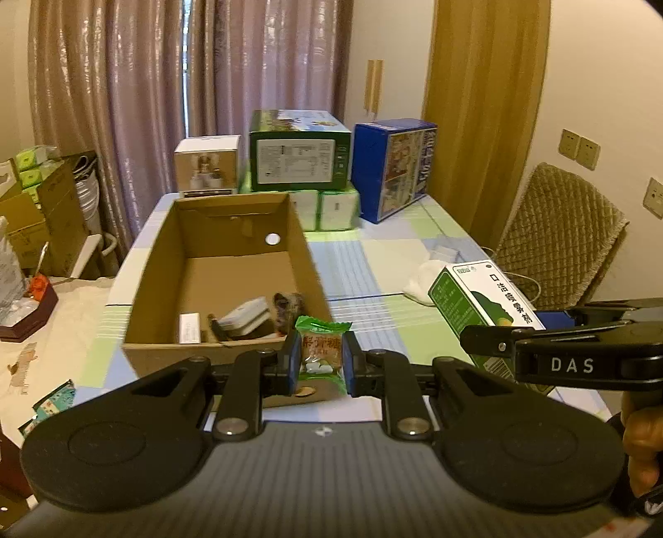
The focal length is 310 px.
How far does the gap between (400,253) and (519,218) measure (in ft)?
2.177

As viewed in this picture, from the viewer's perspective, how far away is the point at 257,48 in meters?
1.236

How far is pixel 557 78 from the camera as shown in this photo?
71.0 cm

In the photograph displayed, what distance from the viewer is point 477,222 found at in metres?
1.096

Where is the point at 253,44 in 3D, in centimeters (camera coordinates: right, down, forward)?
(-34.6, -108.1, 122.2)

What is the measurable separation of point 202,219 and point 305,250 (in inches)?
9.25

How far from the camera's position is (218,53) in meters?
1.206

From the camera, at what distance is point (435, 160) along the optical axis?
90.0cm

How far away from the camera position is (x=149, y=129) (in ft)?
4.454

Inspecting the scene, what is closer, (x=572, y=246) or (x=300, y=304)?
(x=300, y=304)

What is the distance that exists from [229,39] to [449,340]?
155.6 centimetres

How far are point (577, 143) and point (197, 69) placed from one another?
1.638m

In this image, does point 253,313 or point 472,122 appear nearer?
point 253,313

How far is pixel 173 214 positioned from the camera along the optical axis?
48.9cm

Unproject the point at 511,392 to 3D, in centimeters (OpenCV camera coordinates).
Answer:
(5.1, 3.5, 6.7)

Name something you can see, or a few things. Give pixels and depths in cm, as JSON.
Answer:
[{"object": "carton", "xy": [476, 298], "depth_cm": 18.8}, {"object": "quilted chair", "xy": [559, 236], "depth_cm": 80.0}, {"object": "small green candy packet", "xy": [321, 352], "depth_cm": 13.3}, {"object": "open cardboard box", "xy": [232, 265], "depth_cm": 57.0}]

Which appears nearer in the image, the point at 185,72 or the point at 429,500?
the point at 429,500

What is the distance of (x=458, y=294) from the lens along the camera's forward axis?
7.74 inches
